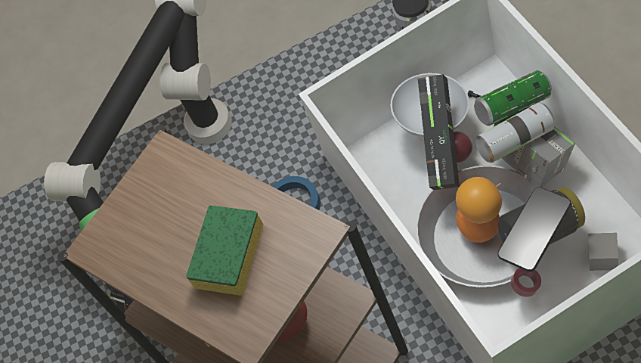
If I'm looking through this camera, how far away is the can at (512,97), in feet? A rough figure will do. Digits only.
7
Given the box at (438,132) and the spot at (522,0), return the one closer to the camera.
box at (438,132)
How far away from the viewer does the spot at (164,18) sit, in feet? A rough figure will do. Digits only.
7
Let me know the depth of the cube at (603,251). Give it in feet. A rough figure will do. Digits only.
6
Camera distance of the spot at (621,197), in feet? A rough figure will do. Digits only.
7
